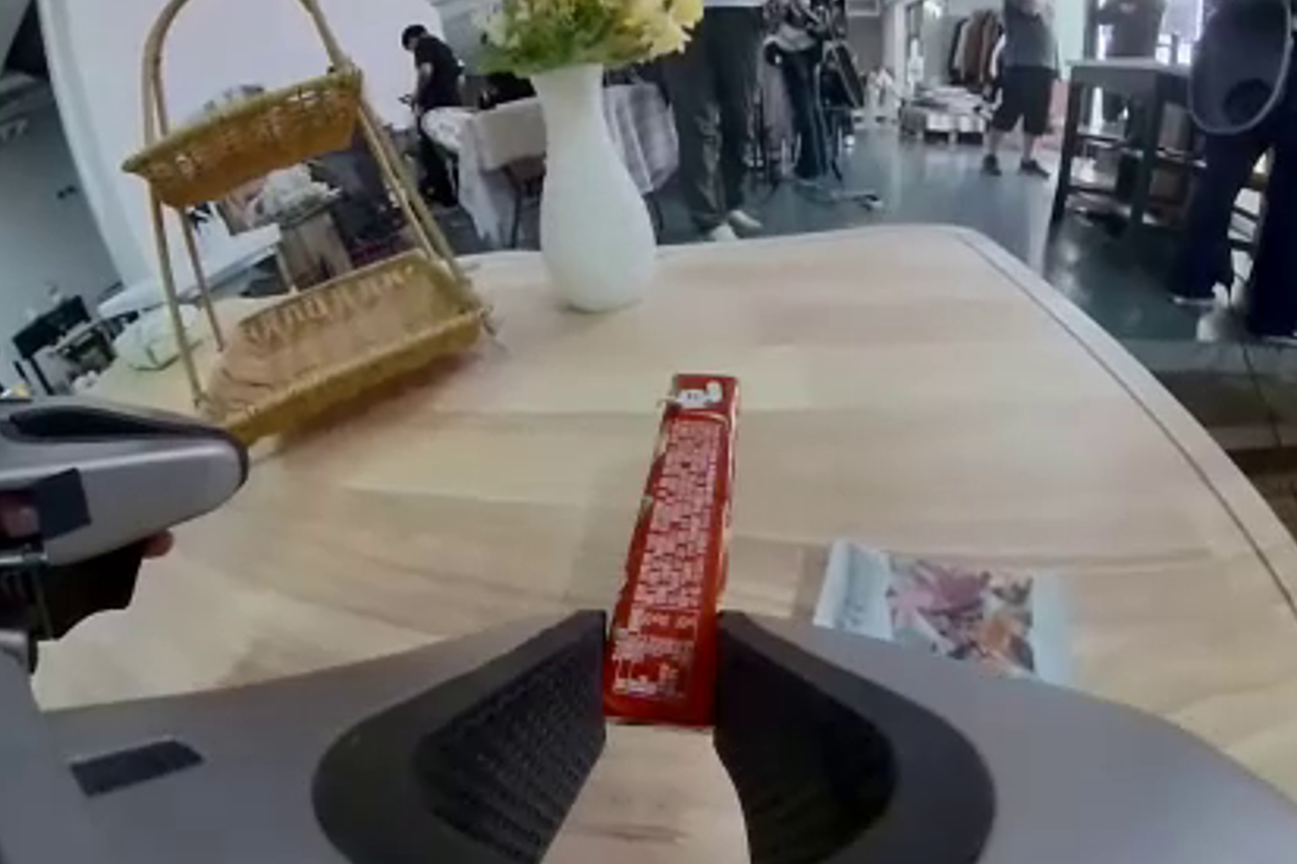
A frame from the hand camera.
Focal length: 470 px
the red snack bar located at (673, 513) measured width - 2.5 cm.
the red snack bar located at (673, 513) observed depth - 12.7 cm.
